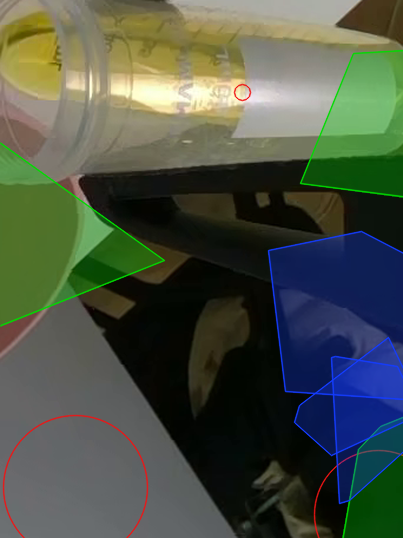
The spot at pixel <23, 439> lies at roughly 0.564m from the camera.
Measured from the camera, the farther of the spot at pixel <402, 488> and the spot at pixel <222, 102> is the spot at pixel <402, 488>.
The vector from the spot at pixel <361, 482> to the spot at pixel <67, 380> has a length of 0.426m.
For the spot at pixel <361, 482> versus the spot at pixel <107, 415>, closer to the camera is the spot at pixel <107, 415>.
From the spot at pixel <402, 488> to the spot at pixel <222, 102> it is 0.906m.
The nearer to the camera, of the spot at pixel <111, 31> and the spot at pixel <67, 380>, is the spot at pixel <111, 31>.
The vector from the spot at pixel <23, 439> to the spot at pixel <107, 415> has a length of 0.163m.
